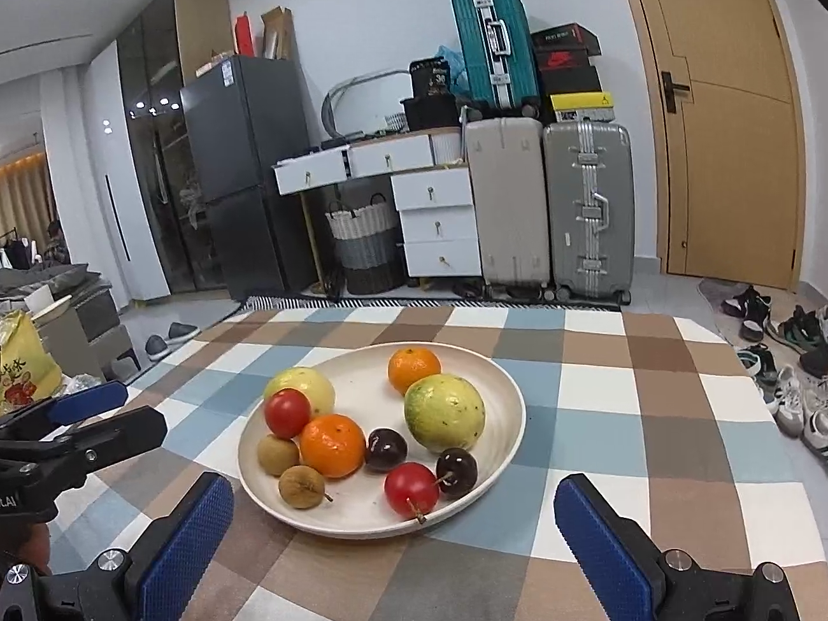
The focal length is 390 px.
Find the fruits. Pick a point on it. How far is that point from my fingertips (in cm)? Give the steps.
Where the fingertips would meet: pixel (398, 477), depth ≈ 12.9 cm
Fruits: pixel (378, 437), depth ≈ 26.9 cm
Forward = object depth − fingertip depth = 26.9 − 12.9 = 14.0 cm
Right of the fingertips ≈ -1.2 cm
Down from the fingertips ≈ 1.0 cm
Straight-line distance = √(forward² + right² + down²) = √(14.0² + (-1.2)² + 1.0²) = 14.1 cm
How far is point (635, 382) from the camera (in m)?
0.311
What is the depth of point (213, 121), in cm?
186.1
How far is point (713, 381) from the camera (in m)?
0.284
